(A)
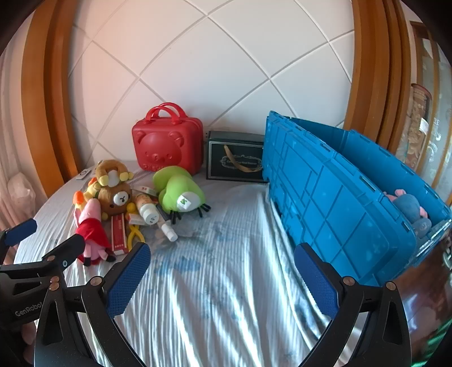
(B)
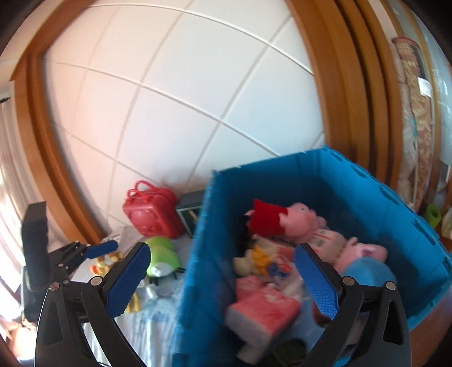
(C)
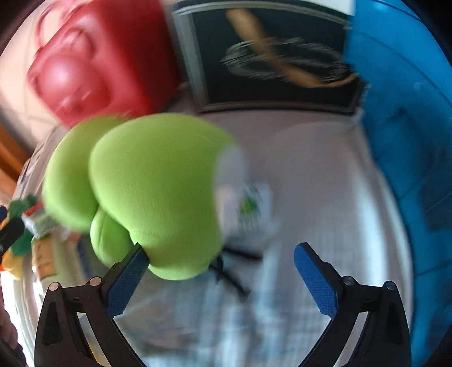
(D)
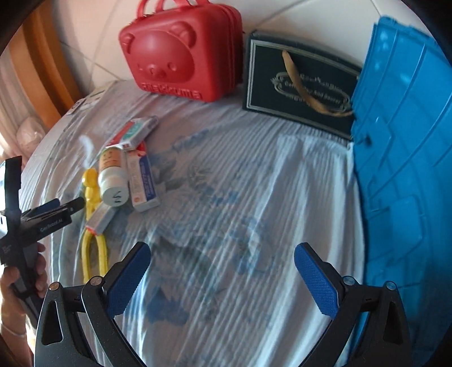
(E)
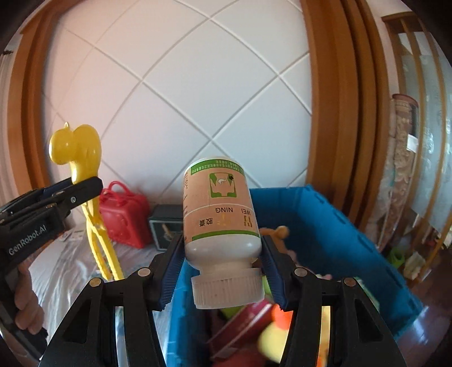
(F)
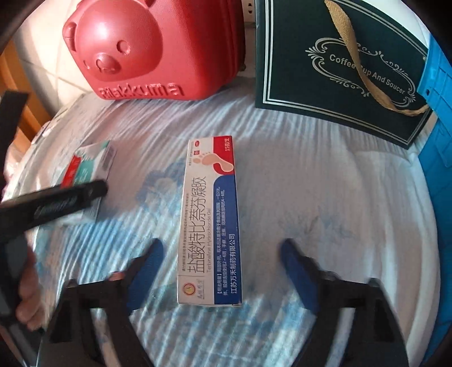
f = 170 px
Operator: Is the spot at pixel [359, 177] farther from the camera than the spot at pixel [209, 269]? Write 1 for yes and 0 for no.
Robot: 1
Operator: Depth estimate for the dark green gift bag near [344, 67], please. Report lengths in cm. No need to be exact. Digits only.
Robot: 11
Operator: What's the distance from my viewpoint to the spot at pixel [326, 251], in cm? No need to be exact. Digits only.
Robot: 11
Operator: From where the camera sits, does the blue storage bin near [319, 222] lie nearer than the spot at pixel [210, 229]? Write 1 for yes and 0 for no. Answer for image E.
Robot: 0
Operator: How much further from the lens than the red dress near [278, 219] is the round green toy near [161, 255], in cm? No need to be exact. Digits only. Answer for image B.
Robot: 13
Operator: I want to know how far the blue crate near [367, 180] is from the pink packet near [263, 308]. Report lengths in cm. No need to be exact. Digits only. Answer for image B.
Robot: 34
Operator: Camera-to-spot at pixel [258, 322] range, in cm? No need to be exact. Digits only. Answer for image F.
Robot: 9
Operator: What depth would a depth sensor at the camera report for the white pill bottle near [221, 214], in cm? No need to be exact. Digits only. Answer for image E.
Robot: 9
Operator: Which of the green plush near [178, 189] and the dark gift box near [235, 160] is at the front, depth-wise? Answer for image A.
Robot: green plush
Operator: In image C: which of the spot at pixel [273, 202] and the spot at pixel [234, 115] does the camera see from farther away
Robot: spot at pixel [234, 115]
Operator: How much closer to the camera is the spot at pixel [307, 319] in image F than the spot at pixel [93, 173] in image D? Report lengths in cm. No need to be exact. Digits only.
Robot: 15
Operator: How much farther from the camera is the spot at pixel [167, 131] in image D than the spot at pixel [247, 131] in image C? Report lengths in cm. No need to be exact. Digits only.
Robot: 10
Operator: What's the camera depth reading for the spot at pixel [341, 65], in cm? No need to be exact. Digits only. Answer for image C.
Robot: 14
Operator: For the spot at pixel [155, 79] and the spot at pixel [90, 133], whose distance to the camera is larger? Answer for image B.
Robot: spot at pixel [90, 133]
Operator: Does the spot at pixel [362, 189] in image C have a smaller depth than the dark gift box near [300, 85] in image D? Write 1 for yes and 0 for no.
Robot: 1
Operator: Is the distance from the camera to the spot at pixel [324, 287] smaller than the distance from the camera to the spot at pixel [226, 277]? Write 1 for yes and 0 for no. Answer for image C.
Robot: 1
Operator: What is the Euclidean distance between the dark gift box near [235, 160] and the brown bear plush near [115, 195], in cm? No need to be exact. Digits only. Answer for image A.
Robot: 44
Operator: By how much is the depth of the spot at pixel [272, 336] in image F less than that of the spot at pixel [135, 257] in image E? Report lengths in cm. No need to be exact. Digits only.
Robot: 56
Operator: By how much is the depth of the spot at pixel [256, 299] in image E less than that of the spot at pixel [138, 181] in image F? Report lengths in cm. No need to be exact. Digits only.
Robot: 7
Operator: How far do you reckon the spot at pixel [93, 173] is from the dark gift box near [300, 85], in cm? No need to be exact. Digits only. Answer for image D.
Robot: 39
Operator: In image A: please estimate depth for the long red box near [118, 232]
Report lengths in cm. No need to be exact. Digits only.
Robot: 42
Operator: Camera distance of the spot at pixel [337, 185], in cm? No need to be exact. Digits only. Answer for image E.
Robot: 66
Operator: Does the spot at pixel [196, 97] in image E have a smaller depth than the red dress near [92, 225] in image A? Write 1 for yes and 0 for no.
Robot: 0
